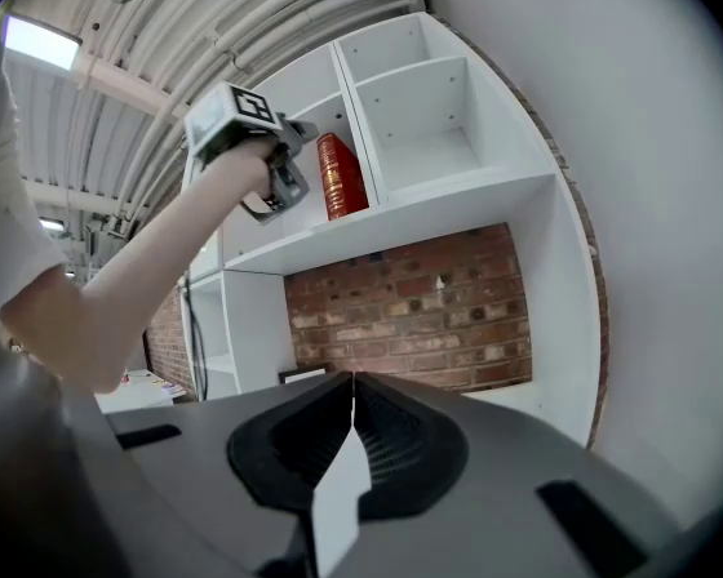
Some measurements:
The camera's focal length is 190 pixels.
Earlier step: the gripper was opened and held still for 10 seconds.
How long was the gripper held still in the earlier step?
10 seconds
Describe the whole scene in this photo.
A person's arm reaches toward a white shelving unit while holding a gripper device with a black-and-white marker on it. A red item with gold markings stands on one of the shelves, and a brick wall shows behind the unit. The ceiling has exposed pipes and bright lights, and part of another gripper fills the bottom of the view.
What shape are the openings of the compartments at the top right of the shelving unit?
They are roughly rectangular, though the wide lens makes them look curved.
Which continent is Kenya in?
Kenya is in Africa.
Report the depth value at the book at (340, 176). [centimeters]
38.9 cm
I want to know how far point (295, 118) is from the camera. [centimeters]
35.2 cm
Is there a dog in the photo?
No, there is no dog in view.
